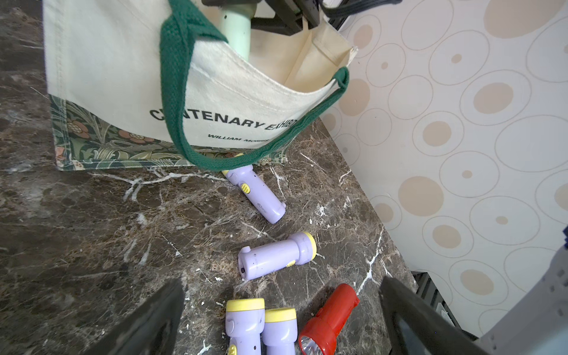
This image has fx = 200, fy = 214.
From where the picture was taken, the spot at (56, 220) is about 20 cm away.
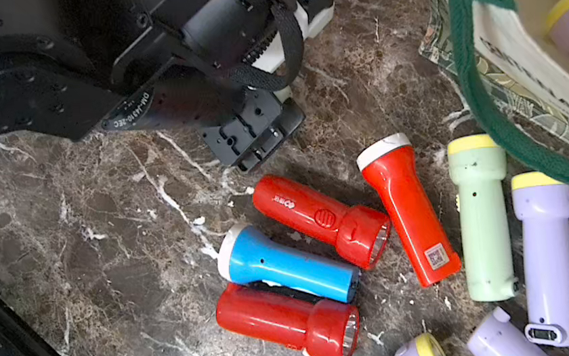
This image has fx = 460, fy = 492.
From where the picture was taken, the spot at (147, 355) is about 46 cm away.
